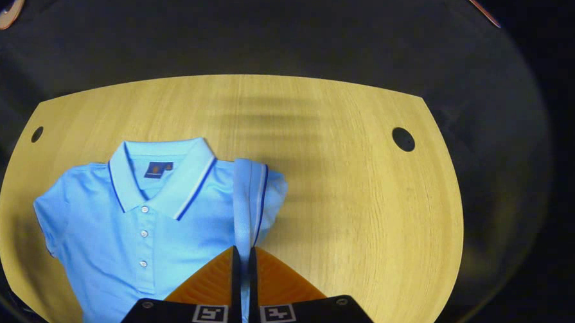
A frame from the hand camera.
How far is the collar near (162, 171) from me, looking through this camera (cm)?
Roughly 25.0 cm from the viewpoint.
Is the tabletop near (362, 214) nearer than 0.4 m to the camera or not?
yes
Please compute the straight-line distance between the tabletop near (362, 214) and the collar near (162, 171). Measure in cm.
~29.3 cm
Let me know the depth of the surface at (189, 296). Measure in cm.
The depth is 7.0 cm.
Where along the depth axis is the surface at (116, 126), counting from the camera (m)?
Estimated at 0.275 m.
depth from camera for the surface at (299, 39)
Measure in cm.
Roughly 27.9 cm.
